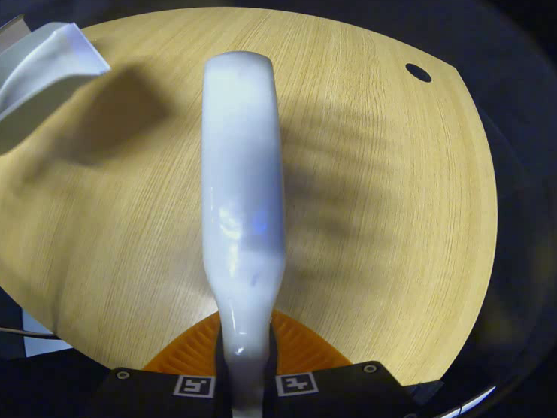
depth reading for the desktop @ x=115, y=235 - 18 cm
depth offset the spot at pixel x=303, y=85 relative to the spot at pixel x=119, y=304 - 5 cm
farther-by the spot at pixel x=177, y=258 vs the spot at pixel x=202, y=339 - 9 cm
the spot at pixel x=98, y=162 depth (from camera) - 19 cm
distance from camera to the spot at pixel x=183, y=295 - 18 cm
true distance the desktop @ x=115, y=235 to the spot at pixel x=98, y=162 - 9 cm
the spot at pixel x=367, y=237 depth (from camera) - 19 cm
